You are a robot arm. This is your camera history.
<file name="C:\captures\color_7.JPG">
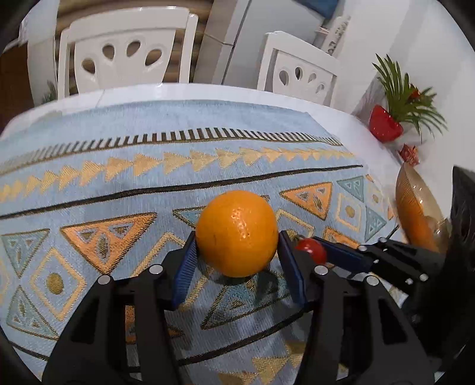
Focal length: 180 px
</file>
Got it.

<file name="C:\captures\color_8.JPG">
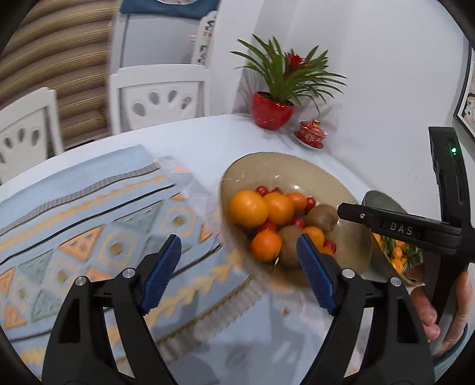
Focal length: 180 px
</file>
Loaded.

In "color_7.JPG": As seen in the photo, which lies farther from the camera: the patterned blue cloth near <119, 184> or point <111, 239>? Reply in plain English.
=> That's the patterned blue cloth near <119, 184>.
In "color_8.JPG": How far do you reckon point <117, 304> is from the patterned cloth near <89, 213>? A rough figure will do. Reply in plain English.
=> I get 233 mm.
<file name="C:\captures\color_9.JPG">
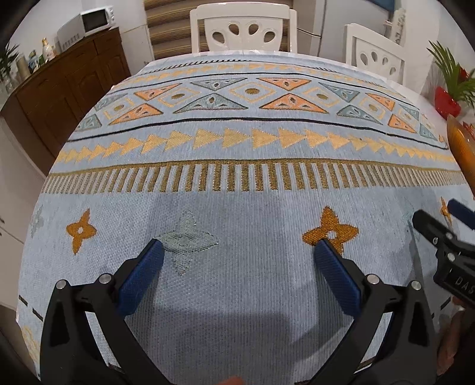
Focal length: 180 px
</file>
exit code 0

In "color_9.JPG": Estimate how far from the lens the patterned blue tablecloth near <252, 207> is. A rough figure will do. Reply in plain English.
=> Roughly 126 mm.
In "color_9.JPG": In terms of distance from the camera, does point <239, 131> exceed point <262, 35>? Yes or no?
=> no
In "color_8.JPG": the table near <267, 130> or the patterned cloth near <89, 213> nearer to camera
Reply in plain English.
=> Pretty sure it's the patterned cloth.
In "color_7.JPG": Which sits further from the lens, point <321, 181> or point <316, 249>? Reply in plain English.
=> Point <321, 181>.
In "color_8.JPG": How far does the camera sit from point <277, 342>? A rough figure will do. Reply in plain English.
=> Somewhere near 156 mm.
